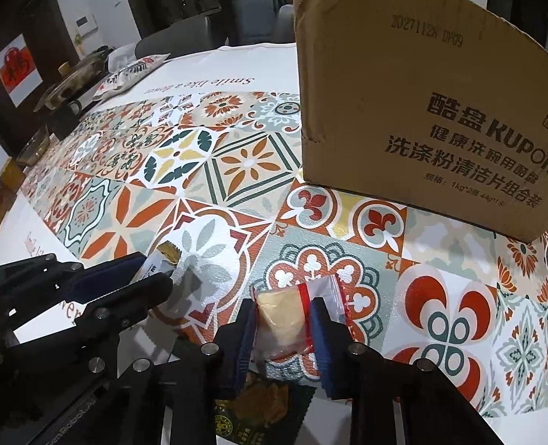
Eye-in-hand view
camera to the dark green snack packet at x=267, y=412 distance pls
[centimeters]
About 9.3cm
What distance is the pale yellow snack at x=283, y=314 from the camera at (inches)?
About 4.8in
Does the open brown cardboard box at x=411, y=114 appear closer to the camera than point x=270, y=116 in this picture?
Yep
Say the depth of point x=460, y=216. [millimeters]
About 141mm
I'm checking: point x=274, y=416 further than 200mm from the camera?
Nope
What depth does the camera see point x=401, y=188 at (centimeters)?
About 14.6cm
